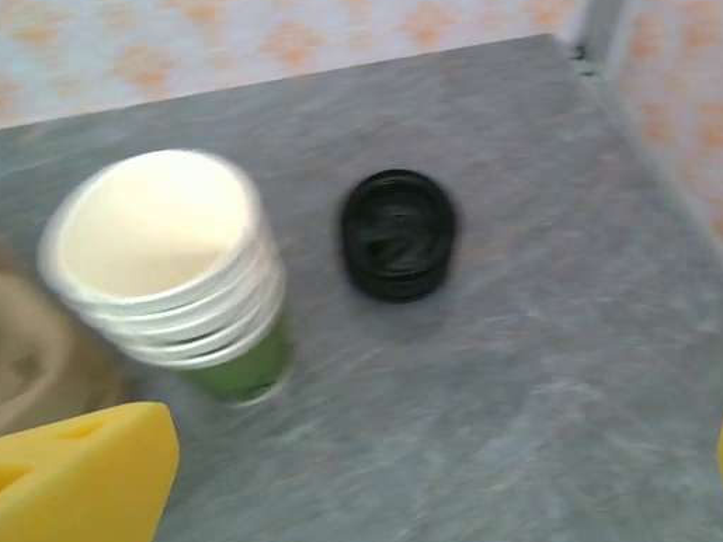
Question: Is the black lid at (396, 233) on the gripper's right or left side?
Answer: left

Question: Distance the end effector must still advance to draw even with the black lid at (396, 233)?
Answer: around 29.7 centimeters

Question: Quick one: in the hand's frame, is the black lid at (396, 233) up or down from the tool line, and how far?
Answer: down by 11.6 centimeters

